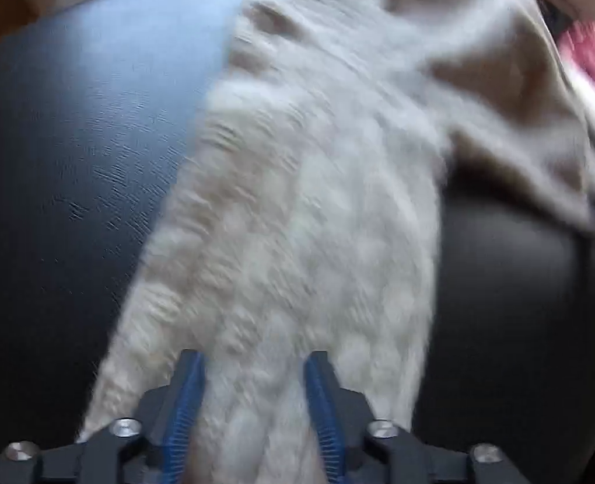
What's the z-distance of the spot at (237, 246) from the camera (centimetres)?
around 13.6 centimetres

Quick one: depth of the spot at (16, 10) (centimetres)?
around 49.2 centimetres

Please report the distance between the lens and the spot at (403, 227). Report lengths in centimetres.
around 15.7 centimetres

